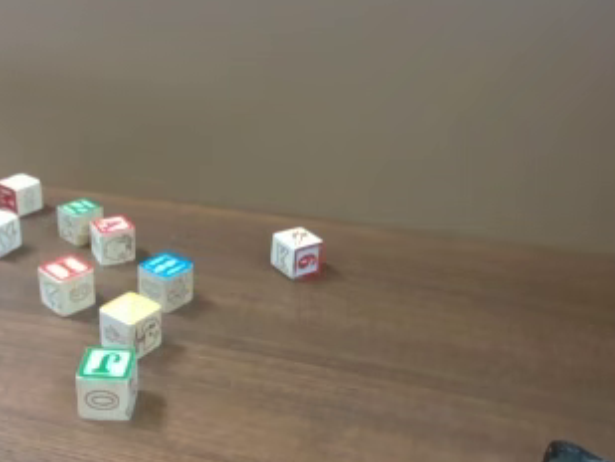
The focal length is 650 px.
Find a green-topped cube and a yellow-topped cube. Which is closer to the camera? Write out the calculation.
Green-topped cube: at (108, 365), depth: about 36.4 cm
Yellow-topped cube: at (132, 313), depth: about 41.7 cm
Compare the depths: 36.4 < 41.7
Closer: green-topped cube
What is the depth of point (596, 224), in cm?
57.3
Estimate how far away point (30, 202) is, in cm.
61.9
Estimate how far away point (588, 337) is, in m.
0.461
